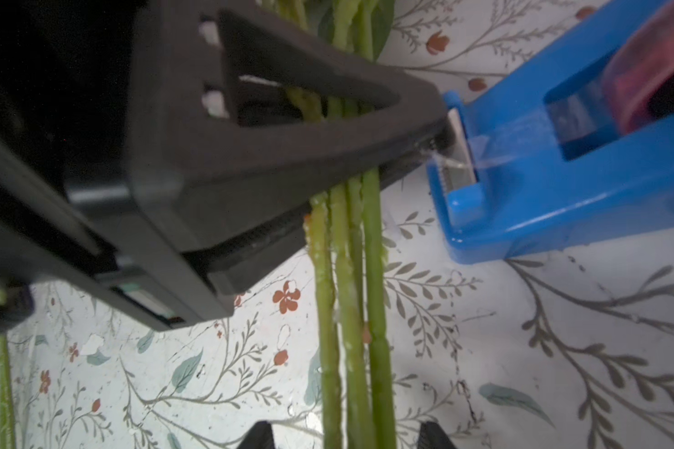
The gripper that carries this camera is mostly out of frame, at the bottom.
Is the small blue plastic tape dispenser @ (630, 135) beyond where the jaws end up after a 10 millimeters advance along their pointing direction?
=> yes
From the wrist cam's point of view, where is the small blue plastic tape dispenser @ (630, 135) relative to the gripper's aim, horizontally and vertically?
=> right 74 millimeters, up 81 millimeters
